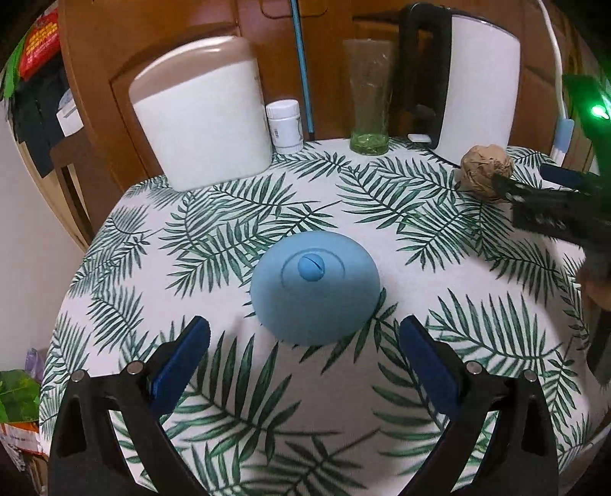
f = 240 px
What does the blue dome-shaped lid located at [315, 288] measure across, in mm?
Roughly 92 mm.
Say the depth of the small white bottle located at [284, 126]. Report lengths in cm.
Around 27.4 cm.
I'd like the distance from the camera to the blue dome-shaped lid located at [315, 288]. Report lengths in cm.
Maybe 15.4 cm.
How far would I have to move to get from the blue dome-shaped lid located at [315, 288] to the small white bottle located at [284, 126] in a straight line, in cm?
Looks like 22.6 cm.
